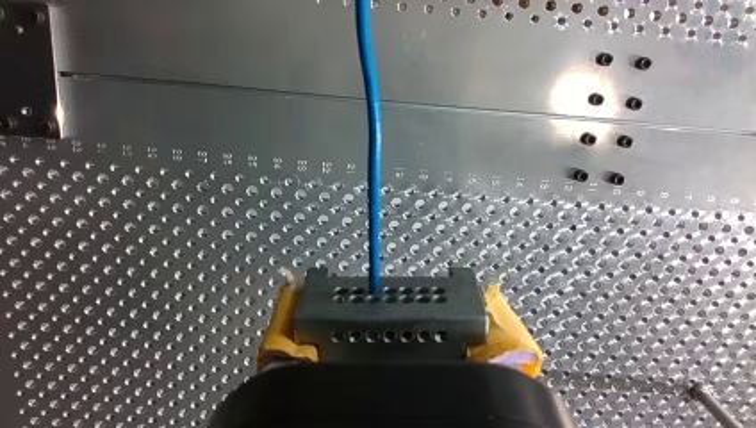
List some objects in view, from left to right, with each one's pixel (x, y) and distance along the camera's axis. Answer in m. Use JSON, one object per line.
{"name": "black screw", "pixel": [6, 123], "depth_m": 0.420}
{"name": "black metal plate", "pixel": [27, 72], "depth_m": 0.410}
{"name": "black screw", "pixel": [47, 127], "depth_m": 0.421}
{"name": "black screw", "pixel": [580, 175], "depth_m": 0.438}
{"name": "black screw", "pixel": [624, 141], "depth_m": 0.427}
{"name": "black screw", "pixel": [642, 63], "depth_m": 0.411}

